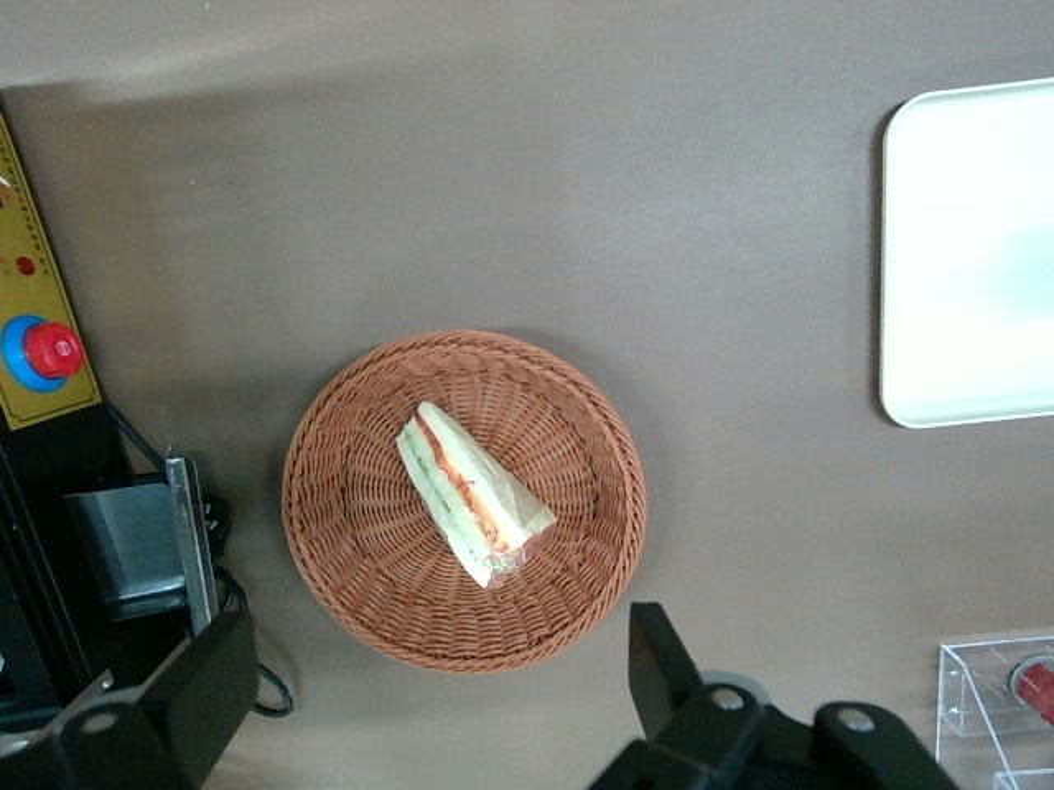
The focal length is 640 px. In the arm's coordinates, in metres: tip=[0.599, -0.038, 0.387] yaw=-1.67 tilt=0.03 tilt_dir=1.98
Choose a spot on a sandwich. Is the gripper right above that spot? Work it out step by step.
Sandwich: pixel (473, 496)
Where the gripper would land: (526, 386)
Gap right in the picture: about -0.037 m
Gap up in the picture: about -0.067 m
Picture right, in the arm's axes = (cos(yaw), sin(yaw)) = (cos(-1.67), sin(-1.67)) = (-0.099, -0.995)
Picture up, in the arm's axes = (-sin(yaw), cos(yaw)) = (0.995, -0.099)
Move = gap right * picture right + gap up * picture up = -0.037 * (-0.099, -0.995) + (-0.067) * (0.995, -0.099) = (-0.063, 0.043) m
New position = tip + move = (0.599, -0.038) + (-0.063, 0.043) = (0.536, 0.005) m
Distance to move = sqrt((-0.063)^2 + 0.043^2) = 0.076 m
Lined up (within 0.02 m)? 0.076 >= 0.02, so no
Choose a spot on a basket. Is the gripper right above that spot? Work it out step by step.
Basket: pixel (348, 562)
Where the gripper would land: (526, 386)
Gap right in the picture: about -0.155 m
Gap up in the picture: about -0.152 m
Picture right, in the arm's axes = (cos(yaw), sin(yaw)) = (cos(-1.67), sin(-1.67)) = (-0.099, -0.995)
Picture up, in the arm's axes = (-sin(yaw), cos(yaw)) = (0.995, -0.099)
Move = gap right * picture right + gap up * picture up = -0.155 * (-0.099, -0.995) + (-0.152) * (0.995, -0.099) = (-0.136, 0.169) m
New position = tip + move = (0.599, -0.038) + (-0.136, 0.169) = (0.463, 0.131) m
Distance to move = sqrt((-0.136)^2 + 0.169^2) = 0.217 m
Lined up (within 0.02 m)? 0.217 >= 0.02, so no
